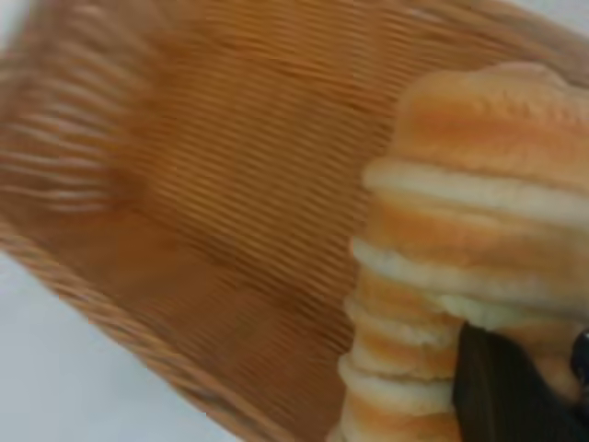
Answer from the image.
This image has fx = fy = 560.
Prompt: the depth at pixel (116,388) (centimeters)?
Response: 34.9 cm.

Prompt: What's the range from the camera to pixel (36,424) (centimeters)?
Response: 36.5 cm.

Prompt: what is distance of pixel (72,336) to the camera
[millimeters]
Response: 367 mm.

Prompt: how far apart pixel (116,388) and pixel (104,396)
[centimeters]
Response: 1.0 cm.

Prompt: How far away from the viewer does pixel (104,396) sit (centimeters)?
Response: 35.1 cm.

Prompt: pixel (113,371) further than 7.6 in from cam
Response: Yes.

